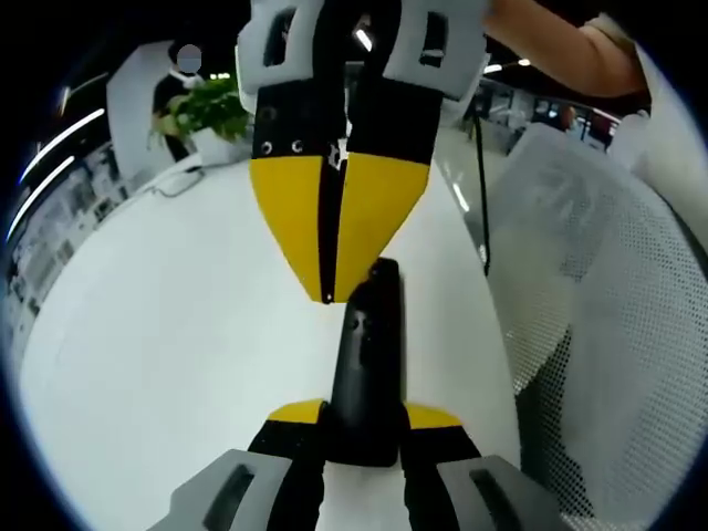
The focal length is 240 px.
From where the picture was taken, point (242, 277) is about 20.0 centimetres away.
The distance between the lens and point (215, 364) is 13.9 centimetres.
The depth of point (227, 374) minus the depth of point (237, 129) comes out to -30.9 centimetres.
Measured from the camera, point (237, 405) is 12.0 centimetres away.
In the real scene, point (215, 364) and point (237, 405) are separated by 3.8 centimetres, point to point.
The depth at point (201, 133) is 43.0 centimetres.
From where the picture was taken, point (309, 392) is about 13.0 centimetres away.
